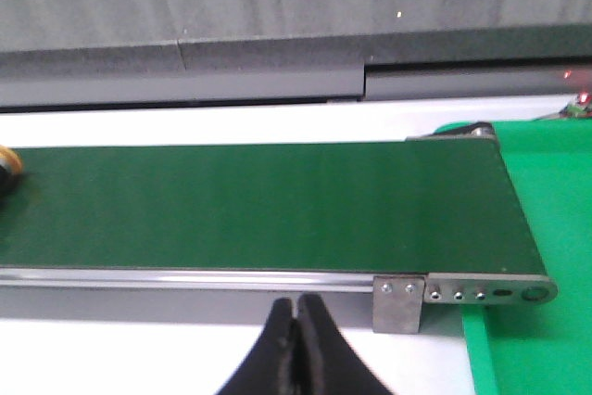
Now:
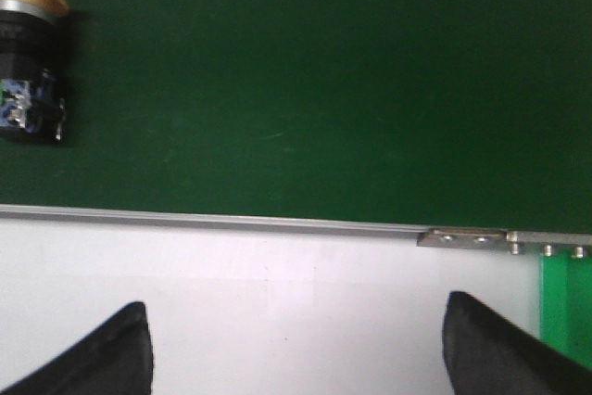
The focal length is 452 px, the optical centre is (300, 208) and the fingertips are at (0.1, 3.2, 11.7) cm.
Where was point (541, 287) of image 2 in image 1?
[468, 354]
